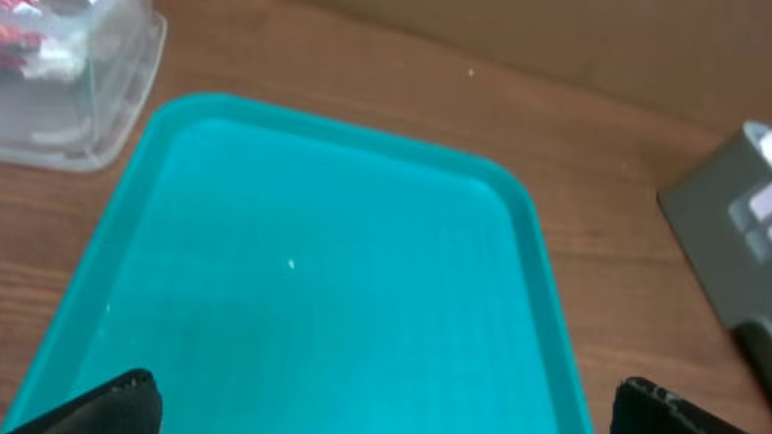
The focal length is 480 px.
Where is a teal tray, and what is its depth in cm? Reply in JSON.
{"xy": [315, 275], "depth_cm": 30.7}
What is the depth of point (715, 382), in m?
0.367
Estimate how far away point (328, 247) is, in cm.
32.3
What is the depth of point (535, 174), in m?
0.456
